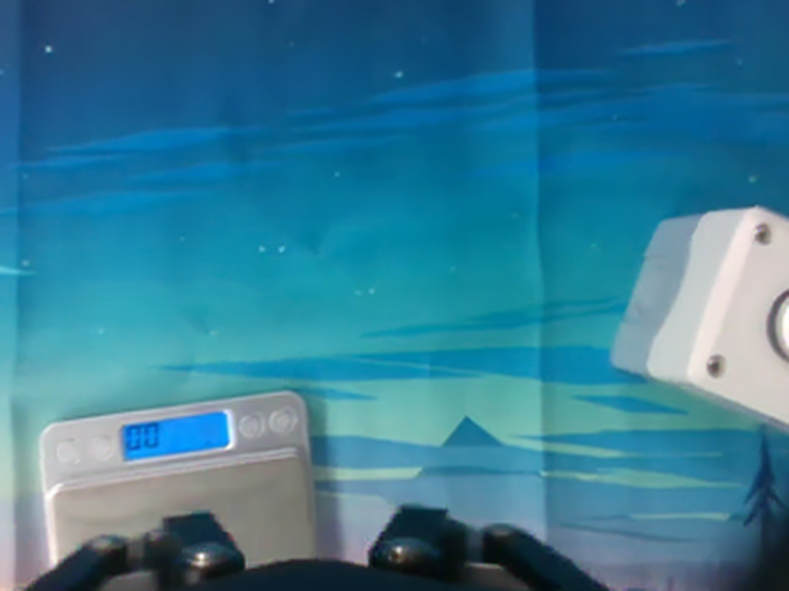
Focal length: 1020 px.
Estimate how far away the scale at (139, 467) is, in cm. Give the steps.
Real size ≈ 10.4 cm
Edge pixels: (45, 497), (310, 475)
Size in pixels = √((310 - 45)² + (497 - 475)²) = 266 px
Distance from the camera = focal length × real size / size in pixels = 1020 × 10.4 / 266 = 39.9 cm
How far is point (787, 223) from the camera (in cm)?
38.0
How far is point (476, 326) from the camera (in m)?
0.44
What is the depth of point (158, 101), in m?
0.42
